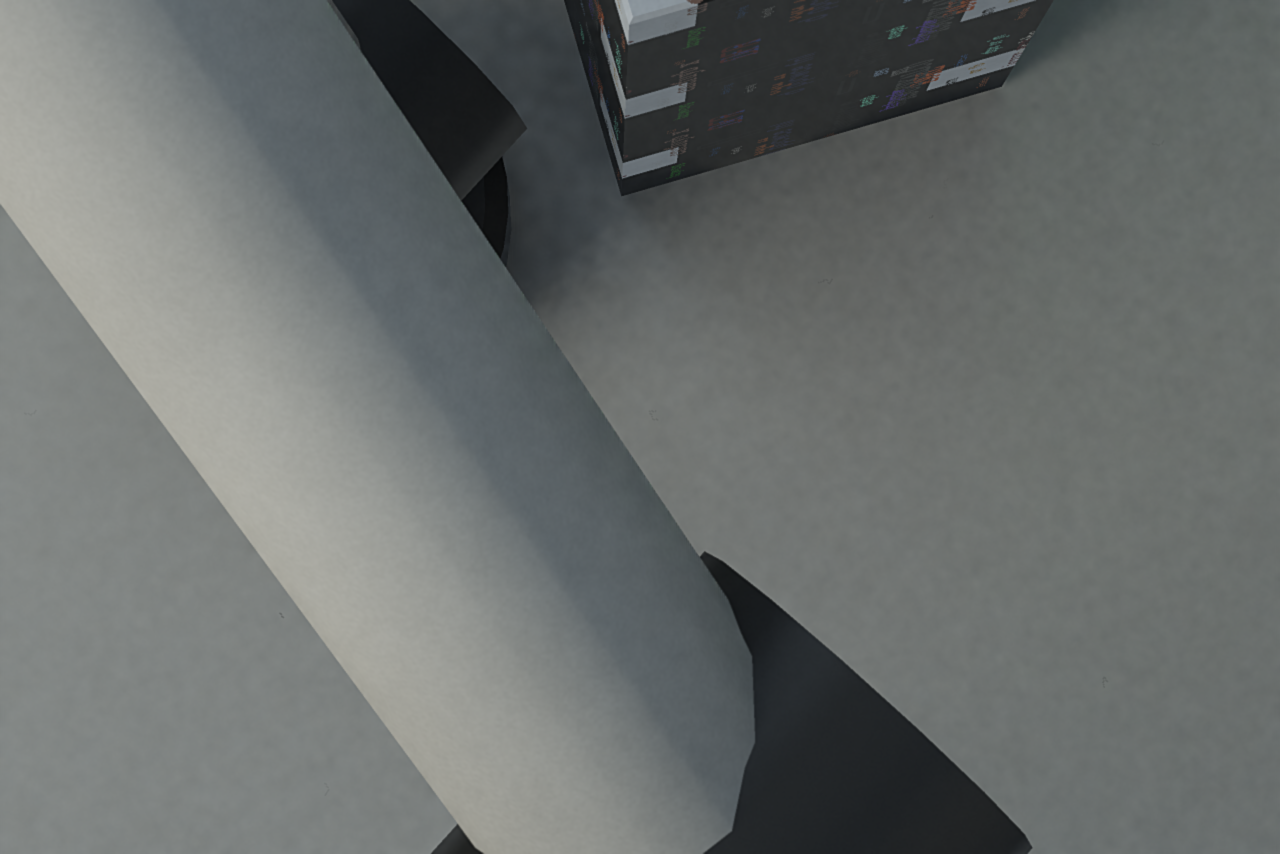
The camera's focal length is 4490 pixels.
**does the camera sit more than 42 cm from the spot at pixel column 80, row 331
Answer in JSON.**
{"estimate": true}

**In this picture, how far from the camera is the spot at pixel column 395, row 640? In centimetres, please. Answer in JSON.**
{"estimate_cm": 52.3}

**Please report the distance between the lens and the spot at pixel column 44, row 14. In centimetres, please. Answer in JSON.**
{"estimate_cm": 47.5}

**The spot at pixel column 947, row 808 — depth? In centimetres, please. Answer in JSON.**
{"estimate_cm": 54.7}

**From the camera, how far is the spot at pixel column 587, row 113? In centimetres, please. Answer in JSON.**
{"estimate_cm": 82.6}

